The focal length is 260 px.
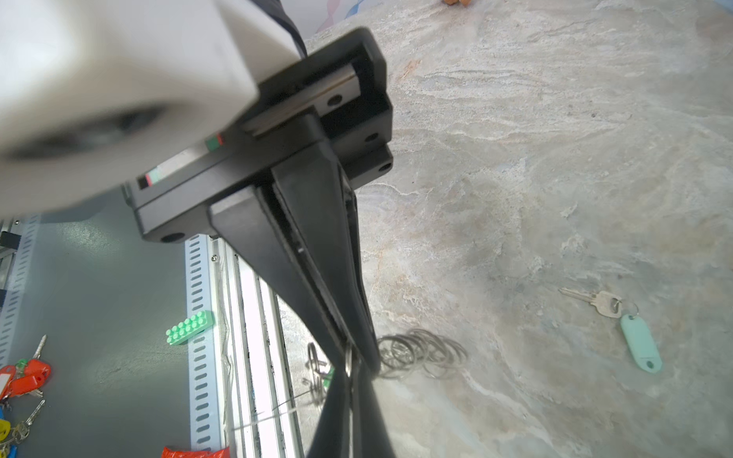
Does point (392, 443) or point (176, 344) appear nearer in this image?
point (392, 443)

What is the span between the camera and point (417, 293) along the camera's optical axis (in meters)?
0.326

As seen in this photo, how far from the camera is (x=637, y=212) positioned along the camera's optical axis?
317 mm

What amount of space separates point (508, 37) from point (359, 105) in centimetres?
48.2

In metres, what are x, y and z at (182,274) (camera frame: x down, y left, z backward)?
(0.066, 0.286, -0.397)

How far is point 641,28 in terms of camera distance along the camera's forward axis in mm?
405

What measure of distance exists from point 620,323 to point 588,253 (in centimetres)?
7.1

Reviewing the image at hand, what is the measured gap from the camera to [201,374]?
1.104ft

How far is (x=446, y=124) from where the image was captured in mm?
406

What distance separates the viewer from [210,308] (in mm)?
368

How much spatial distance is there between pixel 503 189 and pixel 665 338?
0.667 feet

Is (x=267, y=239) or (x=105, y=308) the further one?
(x=105, y=308)

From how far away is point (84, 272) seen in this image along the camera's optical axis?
0.434 m

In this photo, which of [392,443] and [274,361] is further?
[274,361]

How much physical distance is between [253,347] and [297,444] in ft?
0.381

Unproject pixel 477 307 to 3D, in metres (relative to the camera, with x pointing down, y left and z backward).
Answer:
(0.084, -0.126, -0.310)

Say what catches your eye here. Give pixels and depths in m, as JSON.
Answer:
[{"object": "mint-tagged key", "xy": [640, 347], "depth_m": 0.272}]

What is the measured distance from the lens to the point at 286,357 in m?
0.328
